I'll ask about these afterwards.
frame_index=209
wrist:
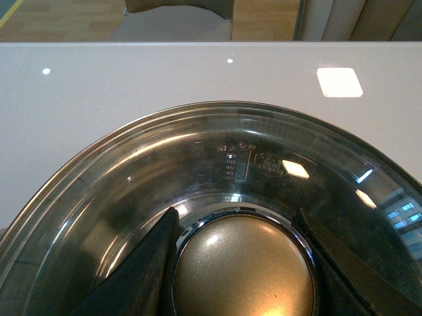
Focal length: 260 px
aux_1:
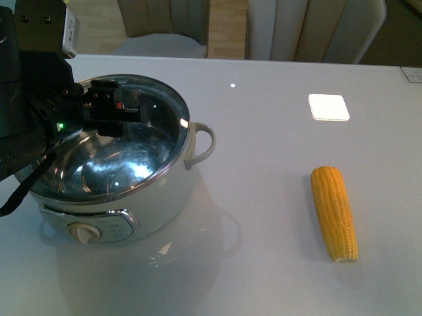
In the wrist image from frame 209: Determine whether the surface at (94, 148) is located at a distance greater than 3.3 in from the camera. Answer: yes
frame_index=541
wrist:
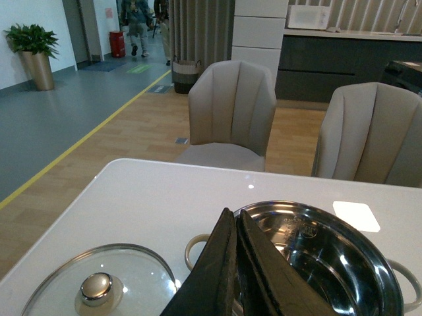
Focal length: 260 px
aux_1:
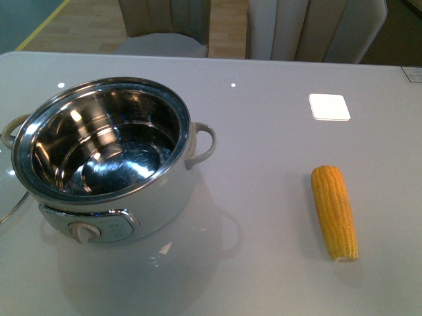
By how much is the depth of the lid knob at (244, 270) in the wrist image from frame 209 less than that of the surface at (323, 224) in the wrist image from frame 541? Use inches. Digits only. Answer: 13.2
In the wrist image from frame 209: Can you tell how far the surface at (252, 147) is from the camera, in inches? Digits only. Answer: 7.7
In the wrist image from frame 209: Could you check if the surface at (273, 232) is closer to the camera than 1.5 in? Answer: no
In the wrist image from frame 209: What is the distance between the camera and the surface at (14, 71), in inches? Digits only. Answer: 17.6
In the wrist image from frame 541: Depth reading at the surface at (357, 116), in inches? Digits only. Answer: 42.1
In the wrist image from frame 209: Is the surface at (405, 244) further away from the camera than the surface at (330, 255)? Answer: yes
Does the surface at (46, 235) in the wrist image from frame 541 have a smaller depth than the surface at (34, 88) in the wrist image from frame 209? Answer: no
